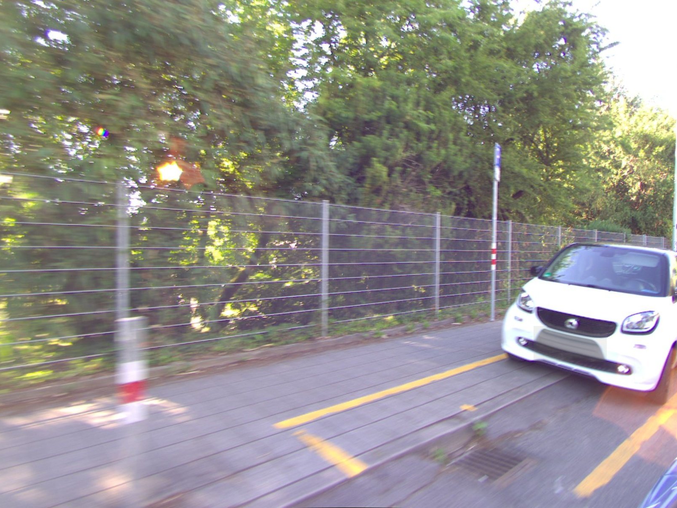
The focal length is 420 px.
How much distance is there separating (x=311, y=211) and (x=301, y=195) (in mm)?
298

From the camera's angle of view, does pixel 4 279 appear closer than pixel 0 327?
Yes

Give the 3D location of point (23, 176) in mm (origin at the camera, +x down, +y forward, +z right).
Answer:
(-747, 4285, -3133)

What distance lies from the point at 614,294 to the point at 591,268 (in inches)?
68.8

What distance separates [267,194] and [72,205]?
7.89ft

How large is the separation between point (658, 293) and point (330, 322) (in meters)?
9.17

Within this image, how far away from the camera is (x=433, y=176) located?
8407mm

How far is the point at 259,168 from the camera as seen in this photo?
547 centimetres

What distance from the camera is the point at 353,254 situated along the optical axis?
6.88 metres

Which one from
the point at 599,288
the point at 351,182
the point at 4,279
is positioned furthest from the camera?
the point at 351,182

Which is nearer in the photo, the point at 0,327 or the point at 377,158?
the point at 0,327

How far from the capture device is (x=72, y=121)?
4.34 metres

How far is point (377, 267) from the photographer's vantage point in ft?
25.7

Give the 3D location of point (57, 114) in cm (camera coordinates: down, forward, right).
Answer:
(-134, 427, -280)

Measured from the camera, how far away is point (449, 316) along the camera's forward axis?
7.50 meters

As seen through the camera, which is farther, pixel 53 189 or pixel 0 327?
pixel 0 327

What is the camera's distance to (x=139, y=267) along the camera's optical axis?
4.78m

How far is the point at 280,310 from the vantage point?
11.5 metres

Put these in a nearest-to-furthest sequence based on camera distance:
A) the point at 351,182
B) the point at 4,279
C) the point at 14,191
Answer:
the point at 4,279 → the point at 14,191 → the point at 351,182

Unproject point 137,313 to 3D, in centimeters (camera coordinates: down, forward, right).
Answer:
(63, 470, -221)

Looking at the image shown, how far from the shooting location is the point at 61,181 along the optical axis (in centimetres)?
404

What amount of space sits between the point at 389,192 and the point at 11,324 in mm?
5121

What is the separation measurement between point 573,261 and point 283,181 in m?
4.50
